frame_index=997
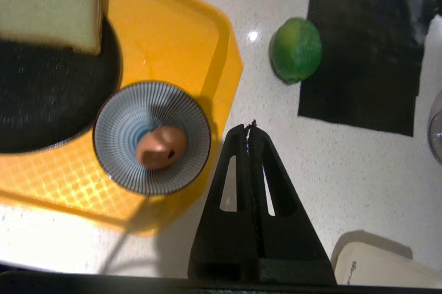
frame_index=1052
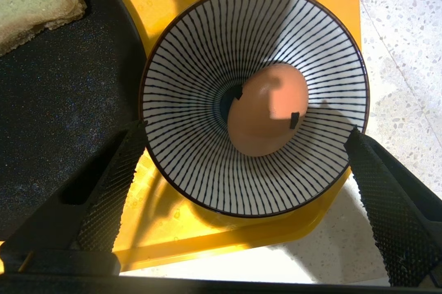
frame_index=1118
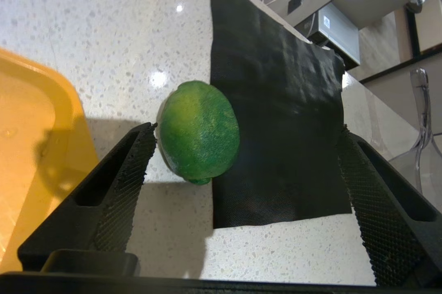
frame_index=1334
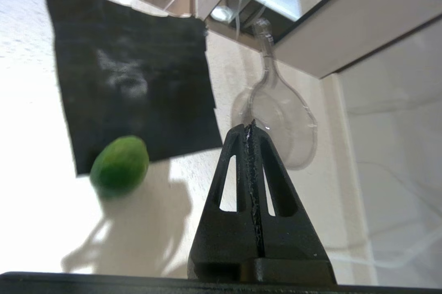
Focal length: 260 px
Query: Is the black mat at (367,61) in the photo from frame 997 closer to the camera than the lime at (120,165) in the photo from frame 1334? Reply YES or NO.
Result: NO
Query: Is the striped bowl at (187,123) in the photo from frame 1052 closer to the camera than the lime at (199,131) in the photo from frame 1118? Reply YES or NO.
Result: YES
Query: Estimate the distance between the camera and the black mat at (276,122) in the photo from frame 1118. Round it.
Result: Approximately 34 centimetres
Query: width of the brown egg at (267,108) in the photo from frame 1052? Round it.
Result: Approximately 4 centimetres
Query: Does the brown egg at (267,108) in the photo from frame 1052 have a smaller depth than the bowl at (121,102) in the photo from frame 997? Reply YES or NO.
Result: YES
